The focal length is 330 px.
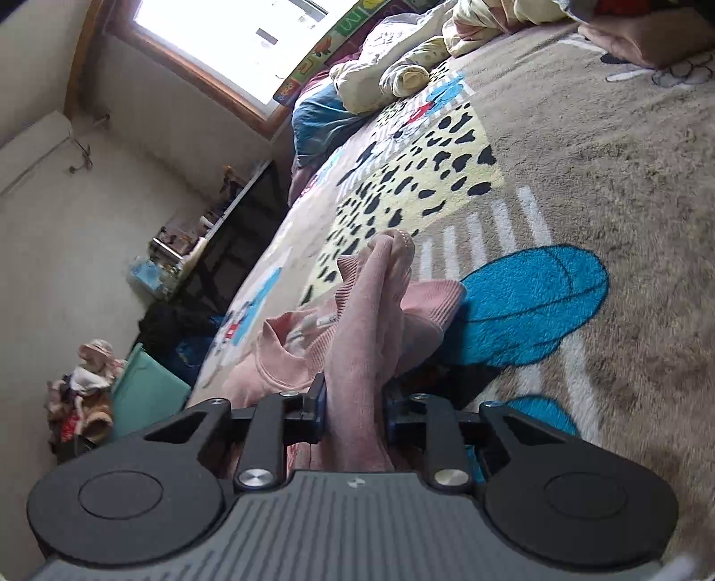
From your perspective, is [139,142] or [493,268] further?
[139,142]

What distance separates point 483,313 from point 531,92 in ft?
0.890

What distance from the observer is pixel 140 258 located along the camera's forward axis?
5.395 ft

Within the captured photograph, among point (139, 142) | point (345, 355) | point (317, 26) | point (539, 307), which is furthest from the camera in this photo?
point (139, 142)

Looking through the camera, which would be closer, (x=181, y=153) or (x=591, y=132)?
(x=591, y=132)

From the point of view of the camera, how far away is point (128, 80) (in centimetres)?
145.8

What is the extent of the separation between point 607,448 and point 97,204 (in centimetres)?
236.7

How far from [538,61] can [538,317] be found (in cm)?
37.3

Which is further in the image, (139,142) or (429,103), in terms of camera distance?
(139,142)

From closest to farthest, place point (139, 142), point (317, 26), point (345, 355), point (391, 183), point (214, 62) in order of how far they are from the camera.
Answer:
point (345, 355), point (391, 183), point (317, 26), point (214, 62), point (139, 142)

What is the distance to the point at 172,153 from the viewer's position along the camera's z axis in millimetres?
1890

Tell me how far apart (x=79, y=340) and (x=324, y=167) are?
4.989 ft

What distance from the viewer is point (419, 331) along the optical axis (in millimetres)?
145

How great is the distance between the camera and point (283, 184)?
1.933m

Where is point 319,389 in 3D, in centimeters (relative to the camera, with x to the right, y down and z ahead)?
(-1.2, 3.0, 11.5)

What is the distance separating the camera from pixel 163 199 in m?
1.905

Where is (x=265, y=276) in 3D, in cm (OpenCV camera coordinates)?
(-20.4, -6.2, 75.2)

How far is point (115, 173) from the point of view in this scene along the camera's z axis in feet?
5.622

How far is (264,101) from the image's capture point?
1.616 metres

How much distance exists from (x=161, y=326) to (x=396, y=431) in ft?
4.683

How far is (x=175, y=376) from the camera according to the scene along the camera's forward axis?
1.231m

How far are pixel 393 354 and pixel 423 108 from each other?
0.605 metres

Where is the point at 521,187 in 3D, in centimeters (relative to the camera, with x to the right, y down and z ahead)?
(12.0, -8.3, 20.6)
